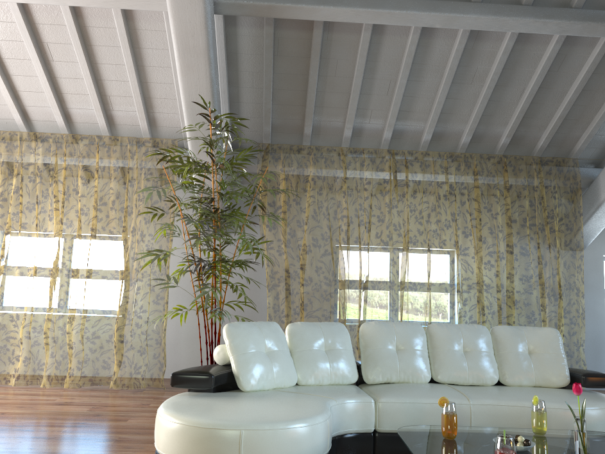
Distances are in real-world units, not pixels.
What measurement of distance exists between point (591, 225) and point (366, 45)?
11.5 ft

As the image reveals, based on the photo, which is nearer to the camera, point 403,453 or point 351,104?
point 403,453

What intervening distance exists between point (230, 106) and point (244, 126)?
2.94 feet

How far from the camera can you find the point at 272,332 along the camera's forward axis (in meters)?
3.68

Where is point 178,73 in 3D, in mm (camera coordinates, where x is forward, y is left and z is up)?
(4690, 1024, 1268)

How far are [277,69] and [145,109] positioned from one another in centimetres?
145

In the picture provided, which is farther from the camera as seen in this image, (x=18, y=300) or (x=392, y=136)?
(x=18, y=300)

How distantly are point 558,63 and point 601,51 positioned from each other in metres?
0.36

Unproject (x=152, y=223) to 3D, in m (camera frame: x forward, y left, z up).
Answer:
(13.13, 3.46, 0.07)

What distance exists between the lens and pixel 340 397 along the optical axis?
336 cm

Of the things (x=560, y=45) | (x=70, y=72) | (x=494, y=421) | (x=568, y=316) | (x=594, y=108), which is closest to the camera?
(x=494, y=421)

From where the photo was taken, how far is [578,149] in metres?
6.19

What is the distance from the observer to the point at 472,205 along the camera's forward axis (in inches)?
455

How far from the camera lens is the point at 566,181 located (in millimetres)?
11344

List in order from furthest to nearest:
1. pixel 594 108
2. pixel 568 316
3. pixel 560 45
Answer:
pixel 568 316, pixel 594 108, pixel 560 45

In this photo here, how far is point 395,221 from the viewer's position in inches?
464

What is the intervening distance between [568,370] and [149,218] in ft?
31.3

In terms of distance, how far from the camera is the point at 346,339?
397cm

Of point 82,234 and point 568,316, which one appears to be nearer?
point 568,316

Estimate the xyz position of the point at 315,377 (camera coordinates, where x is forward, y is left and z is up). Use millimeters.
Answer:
(3718, -83, -982)

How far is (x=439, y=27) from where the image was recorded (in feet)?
16.3

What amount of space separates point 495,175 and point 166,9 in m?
8.41

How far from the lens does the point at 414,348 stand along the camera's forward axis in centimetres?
394
